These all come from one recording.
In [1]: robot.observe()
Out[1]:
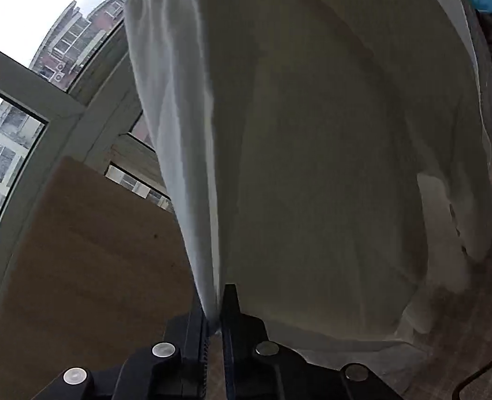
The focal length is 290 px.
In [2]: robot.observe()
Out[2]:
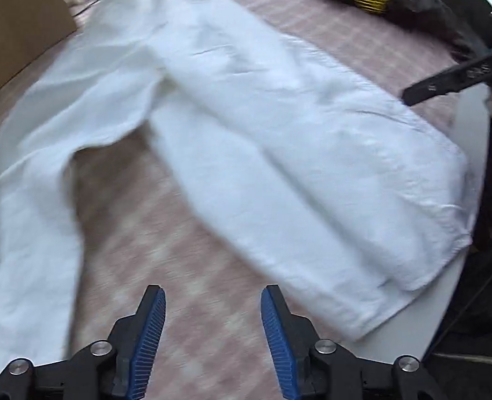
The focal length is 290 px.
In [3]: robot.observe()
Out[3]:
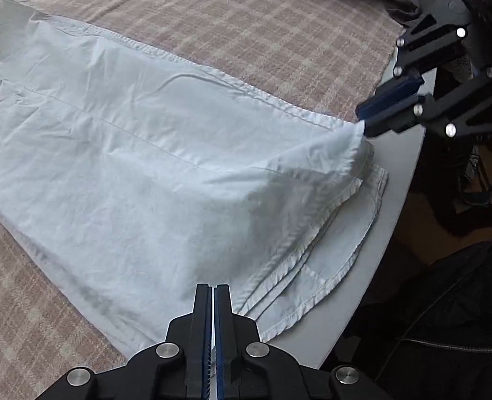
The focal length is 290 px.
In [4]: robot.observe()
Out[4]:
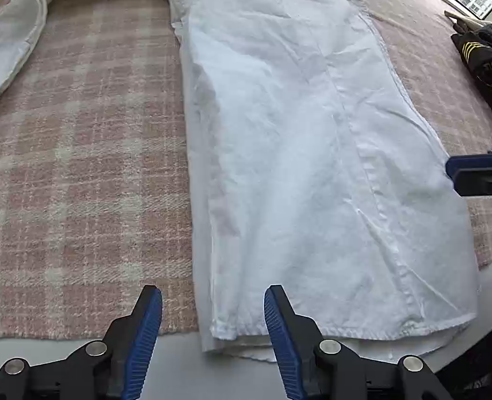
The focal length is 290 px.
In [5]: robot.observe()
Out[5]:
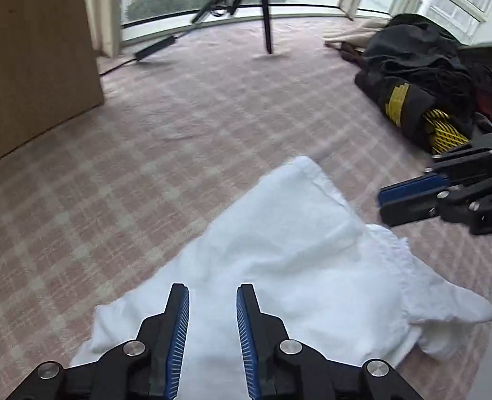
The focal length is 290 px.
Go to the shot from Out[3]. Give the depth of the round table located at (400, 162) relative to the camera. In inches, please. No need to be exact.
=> 8 in
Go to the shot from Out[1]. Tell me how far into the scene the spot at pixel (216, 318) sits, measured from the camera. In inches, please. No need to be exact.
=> 4 in
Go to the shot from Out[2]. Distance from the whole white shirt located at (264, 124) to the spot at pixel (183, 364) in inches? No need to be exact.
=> 8 in
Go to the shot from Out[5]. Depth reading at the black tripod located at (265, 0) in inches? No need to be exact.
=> 16 in
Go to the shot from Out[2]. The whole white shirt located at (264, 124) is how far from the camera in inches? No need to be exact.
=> 10 in
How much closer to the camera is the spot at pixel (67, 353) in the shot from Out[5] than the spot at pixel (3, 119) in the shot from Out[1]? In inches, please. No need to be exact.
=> 7 in
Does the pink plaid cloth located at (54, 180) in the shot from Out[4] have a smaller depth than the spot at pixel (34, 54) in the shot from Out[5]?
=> Yep
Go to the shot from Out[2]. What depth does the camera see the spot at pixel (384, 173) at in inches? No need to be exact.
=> 9 in
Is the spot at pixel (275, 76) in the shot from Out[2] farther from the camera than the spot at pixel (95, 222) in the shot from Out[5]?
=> Yep
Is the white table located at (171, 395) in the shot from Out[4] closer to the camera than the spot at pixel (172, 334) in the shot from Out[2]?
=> Yep
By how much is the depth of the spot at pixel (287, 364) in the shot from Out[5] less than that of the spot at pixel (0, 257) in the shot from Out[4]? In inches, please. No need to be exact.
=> 2 in
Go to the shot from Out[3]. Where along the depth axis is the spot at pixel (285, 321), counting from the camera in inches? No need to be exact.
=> 6 in
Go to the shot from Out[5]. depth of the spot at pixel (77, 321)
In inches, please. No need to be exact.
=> 7 in
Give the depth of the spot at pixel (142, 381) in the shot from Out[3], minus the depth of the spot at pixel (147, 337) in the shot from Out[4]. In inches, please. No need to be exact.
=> -1 in
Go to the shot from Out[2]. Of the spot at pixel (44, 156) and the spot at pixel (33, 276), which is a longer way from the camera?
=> The spot at pixel (44, 156)
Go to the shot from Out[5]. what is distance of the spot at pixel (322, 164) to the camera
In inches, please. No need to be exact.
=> 13 in
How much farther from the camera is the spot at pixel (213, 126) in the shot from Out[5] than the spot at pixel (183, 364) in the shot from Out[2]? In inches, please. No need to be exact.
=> 5 in
